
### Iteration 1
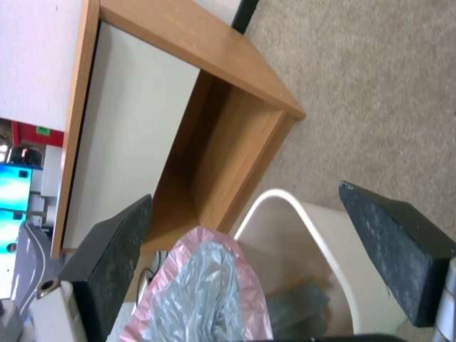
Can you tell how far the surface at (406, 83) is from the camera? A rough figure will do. 39 centimeters.

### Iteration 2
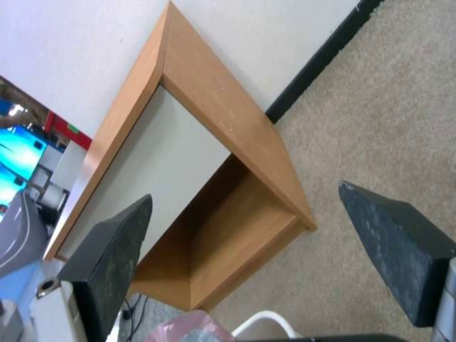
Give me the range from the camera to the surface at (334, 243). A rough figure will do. 51 centimeters.
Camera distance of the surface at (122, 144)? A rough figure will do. 37 centimeters.

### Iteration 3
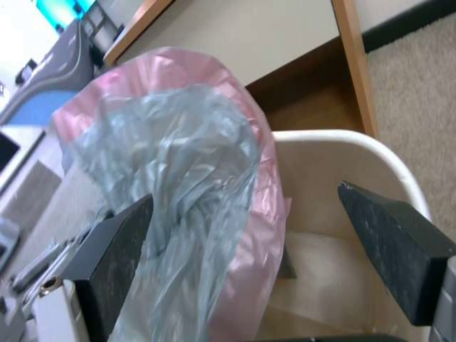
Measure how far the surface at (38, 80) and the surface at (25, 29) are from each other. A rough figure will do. 69 centimeters.
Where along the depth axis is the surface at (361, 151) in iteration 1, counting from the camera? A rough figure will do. 44 centimeters.
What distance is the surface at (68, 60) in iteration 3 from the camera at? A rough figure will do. 474 centimeters.
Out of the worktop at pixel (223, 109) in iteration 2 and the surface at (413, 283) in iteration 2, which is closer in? The surface at (413, 283) in iteration 2.
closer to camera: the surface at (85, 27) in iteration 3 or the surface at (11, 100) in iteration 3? The surface at (11, 100) in iteration 3.
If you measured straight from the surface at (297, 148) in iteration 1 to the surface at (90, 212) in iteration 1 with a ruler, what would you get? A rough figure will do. 46 centimeters.
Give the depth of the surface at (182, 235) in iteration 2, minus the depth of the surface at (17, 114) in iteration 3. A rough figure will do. -373 centimeters.
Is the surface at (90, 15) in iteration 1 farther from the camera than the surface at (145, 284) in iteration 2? No.
